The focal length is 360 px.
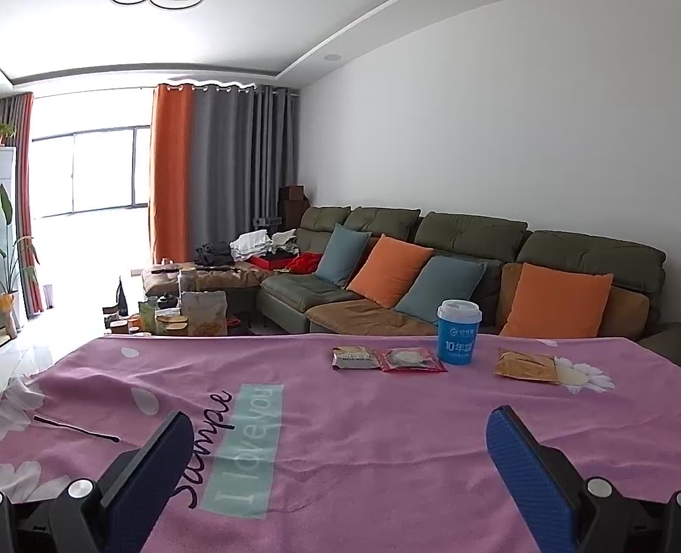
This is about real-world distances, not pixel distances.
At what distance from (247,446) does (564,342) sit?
1.741 ft

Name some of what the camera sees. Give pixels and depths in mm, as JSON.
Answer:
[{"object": "red wrapper", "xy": [411, 359], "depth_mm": 452}, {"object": "tan wrapper", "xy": [526, 365], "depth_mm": 416}, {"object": "blue cup", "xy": [458, 340], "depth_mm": 450}]

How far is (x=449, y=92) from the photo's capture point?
2141mm

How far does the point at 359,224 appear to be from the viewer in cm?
262.7

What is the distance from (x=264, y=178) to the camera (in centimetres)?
393.9

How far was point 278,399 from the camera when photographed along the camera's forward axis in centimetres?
35.5

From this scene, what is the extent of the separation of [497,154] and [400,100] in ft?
3.453

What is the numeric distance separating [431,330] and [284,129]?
332.1cm

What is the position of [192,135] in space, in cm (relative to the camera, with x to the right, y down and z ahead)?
(-157.5, -155.5, 347.3)

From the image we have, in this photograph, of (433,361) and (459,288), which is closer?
(433,361)

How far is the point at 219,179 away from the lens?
146.89 inches

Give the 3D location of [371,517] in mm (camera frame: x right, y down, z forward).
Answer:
(21, 159, 202)

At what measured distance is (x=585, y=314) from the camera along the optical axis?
1.106 meters

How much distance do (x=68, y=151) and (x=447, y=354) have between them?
17.823 feet

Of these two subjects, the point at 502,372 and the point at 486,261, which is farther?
the point at 486,261

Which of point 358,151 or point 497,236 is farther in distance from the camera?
point 358,151

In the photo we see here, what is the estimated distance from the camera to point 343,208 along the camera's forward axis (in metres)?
2.939

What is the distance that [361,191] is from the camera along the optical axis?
305.0 centimetres
